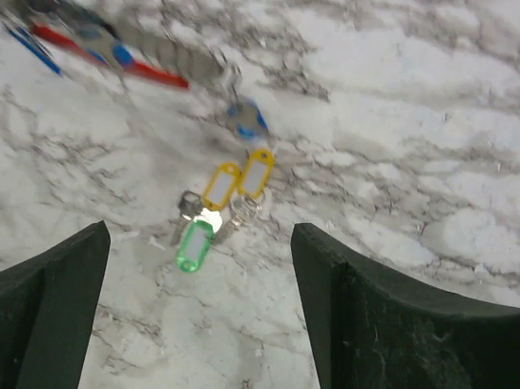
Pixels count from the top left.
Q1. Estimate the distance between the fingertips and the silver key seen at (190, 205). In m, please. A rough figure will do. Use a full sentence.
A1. The Euclidean distance from the gripper fingertips to the silver key seen at (190, 205) is 0.20 metres.

